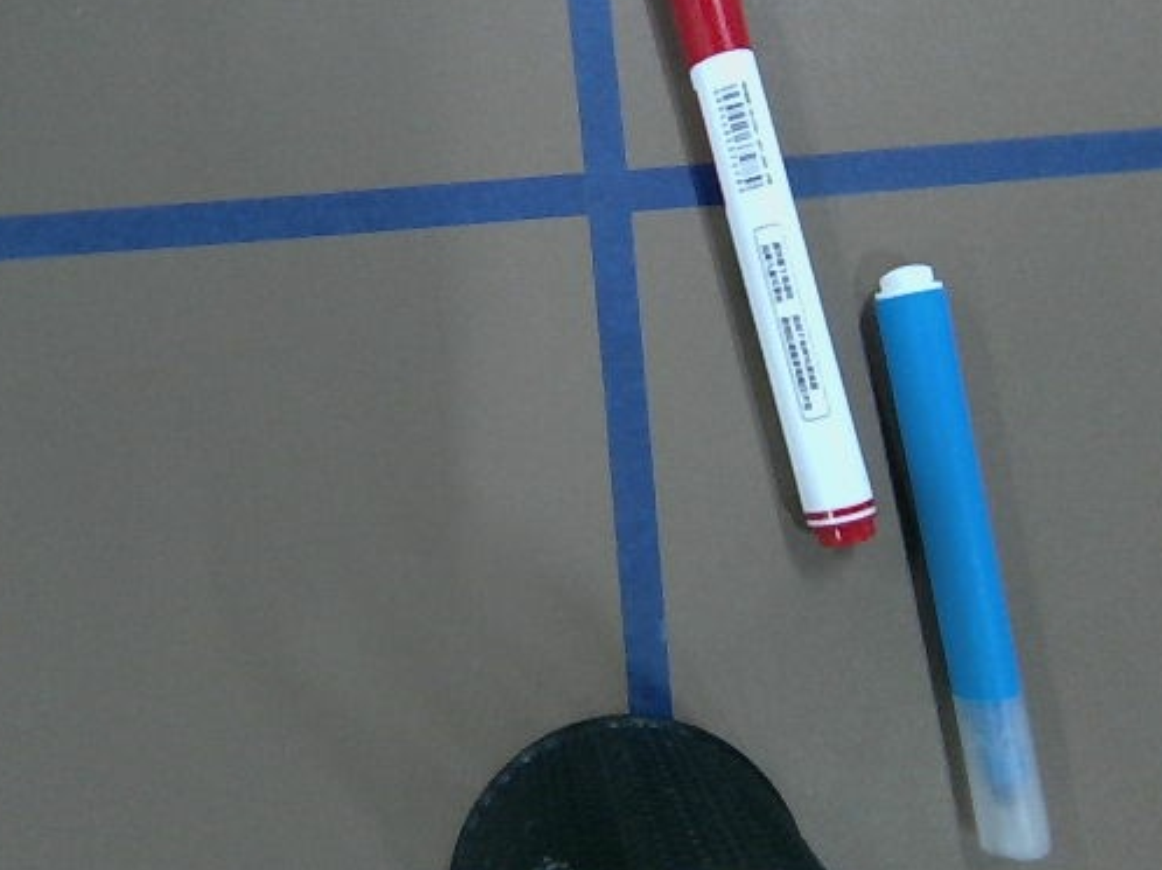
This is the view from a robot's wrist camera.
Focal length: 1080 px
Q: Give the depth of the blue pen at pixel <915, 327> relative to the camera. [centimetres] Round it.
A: 24cm
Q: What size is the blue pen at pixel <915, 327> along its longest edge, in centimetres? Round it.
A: 13cm
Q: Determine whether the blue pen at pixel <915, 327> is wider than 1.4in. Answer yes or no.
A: no
